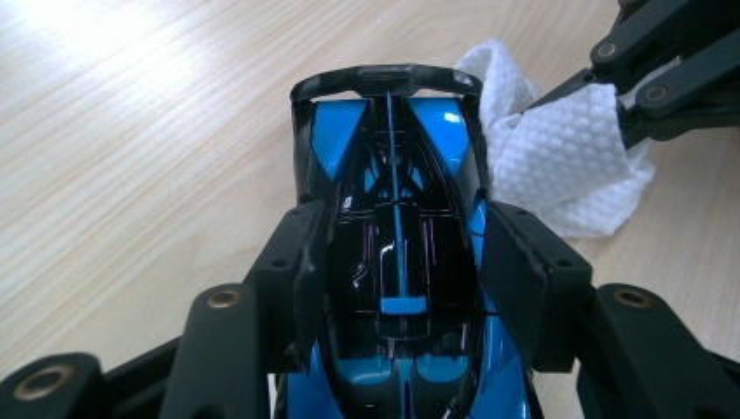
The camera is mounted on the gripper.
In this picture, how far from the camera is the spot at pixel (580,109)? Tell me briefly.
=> Looks like 94 mm.
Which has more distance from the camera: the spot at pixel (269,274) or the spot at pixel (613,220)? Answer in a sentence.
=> The farther one is the spot at pixel (613,220).
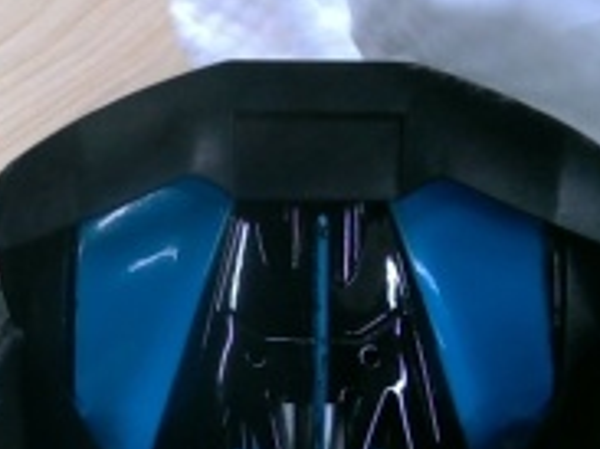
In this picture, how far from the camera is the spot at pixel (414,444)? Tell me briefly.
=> Looks like 75 mm.
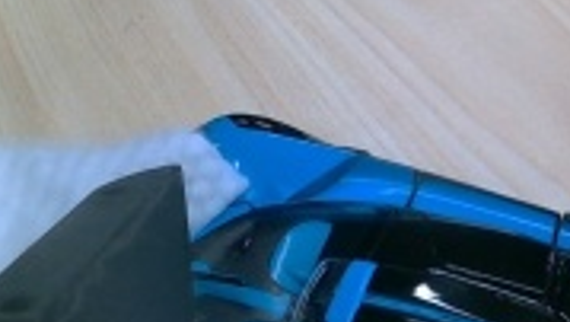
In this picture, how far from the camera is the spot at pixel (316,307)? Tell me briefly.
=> Looks like 96 mm.
